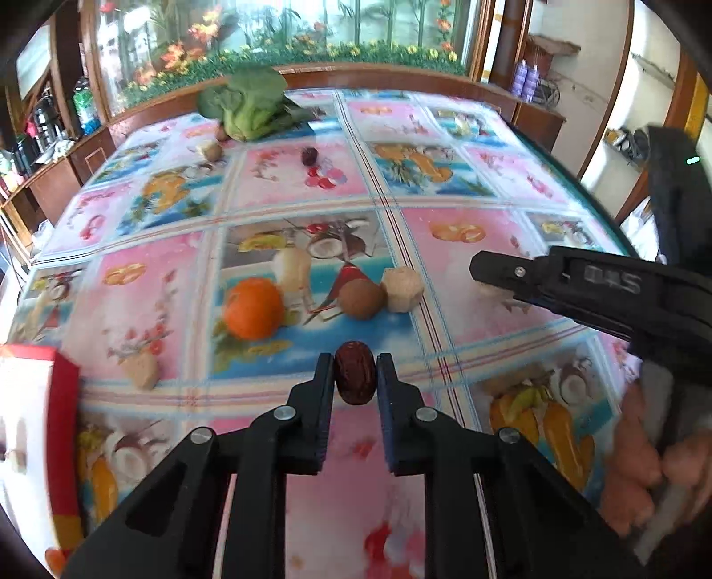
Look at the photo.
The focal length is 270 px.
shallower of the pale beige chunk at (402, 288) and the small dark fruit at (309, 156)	the pale beige chunk
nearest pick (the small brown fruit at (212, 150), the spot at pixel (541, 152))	the small brown fruit at (212, 150)
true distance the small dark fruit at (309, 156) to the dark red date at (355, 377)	8.7 inches
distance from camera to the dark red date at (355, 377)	4.3 inches
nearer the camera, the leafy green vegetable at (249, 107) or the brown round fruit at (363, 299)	the brown round fruit
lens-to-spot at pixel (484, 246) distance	7.8 inches
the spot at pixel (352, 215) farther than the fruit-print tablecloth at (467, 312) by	1.8 inches
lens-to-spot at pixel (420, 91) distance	37.1 inches
